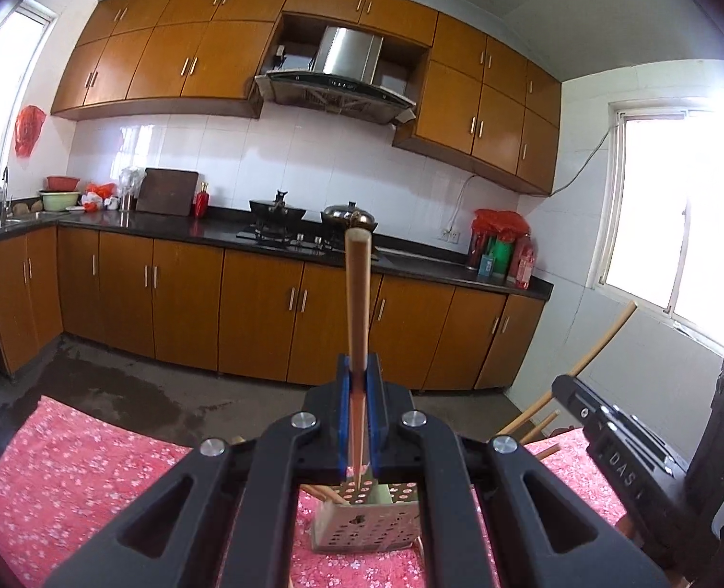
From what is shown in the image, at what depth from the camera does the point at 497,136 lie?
1.529m

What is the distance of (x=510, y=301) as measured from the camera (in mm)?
1650

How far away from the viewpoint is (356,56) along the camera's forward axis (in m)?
1.281

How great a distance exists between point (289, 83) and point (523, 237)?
1790mm

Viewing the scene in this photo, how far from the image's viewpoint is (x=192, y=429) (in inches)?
41.73

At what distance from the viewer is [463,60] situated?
133.0 centimetres

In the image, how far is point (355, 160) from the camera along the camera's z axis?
5.864 feet

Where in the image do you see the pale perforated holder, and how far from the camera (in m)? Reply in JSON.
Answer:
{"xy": [359, 529], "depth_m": 0.237}

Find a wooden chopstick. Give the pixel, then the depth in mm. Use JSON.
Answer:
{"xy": [357, 304], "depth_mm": 87}

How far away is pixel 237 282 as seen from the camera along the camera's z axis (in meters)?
1.304

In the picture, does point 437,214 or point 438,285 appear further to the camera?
point 437,214

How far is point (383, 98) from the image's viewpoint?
1.288 meters

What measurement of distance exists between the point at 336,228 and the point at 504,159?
45.90 inches

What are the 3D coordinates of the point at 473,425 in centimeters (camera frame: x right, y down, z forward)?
(66.3, 77.9, 153.8)

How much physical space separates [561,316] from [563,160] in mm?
1108

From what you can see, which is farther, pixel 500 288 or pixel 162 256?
pixel 500 288

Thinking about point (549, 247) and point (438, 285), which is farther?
point (549, 247)

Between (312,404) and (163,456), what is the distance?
406 millimetres

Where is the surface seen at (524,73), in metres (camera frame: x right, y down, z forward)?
(1.163, -1.557, 1.409)
